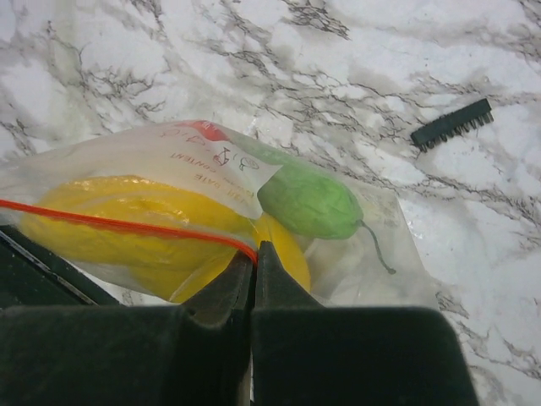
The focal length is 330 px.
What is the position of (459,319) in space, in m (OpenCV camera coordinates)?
(0.188, 0.115, 0.331)

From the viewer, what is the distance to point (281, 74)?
0.35 m

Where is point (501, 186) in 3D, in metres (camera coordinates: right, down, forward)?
(0.226, -0.018, 0.324)

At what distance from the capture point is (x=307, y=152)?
0.35 m

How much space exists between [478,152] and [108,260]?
0.34 metres

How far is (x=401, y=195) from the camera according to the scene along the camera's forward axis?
335 millimetres

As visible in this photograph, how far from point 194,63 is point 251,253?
30.0 cm

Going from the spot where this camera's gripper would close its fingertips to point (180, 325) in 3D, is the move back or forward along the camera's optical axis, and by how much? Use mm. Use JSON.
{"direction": "back", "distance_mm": 111}

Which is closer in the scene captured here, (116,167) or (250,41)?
(116,167)

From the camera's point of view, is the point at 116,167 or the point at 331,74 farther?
the point at 331,74

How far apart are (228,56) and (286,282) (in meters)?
0.32

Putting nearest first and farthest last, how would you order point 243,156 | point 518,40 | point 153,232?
point 153,232
point 243,156
point 518,40

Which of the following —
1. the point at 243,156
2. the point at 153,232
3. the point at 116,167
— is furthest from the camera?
the point at 243,156

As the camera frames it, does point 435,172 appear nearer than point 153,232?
No

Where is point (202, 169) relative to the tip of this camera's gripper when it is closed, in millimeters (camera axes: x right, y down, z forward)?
(-28, -37, 11)

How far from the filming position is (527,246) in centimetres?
32.2

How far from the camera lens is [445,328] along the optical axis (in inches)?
1.30

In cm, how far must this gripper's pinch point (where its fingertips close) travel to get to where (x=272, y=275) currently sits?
4.9

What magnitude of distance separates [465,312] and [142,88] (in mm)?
415

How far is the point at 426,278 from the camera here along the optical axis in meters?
0.33

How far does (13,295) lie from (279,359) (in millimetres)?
479

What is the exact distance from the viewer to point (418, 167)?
333 mm

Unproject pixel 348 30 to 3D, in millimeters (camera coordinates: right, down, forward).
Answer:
(78, -178, 338)

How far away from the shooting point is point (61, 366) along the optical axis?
0.03 meters

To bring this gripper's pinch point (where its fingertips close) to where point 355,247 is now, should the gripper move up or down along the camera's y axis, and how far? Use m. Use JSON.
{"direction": "down", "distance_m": 0.023}

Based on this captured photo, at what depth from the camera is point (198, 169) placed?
0.523ft

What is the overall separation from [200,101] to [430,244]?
282 mm
